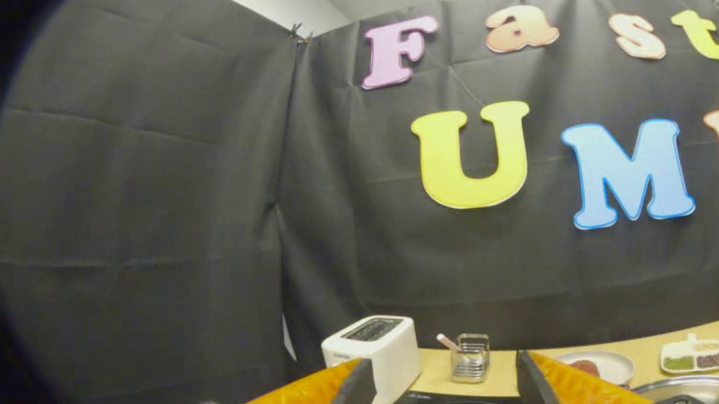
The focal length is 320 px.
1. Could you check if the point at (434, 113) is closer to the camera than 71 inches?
Yep.
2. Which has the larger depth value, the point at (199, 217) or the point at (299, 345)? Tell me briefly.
The point at (299, 345), by depth.
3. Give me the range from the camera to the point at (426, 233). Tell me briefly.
Somewhere near 34.6 inches.
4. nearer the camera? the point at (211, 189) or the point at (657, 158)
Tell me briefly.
The point at (657, 158), by the look of it.
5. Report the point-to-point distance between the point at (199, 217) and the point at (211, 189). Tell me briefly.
~4.3 inches
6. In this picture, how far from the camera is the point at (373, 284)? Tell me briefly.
Close to 37.5 inches.
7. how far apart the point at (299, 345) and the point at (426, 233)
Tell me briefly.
It's about 28.2 inches.
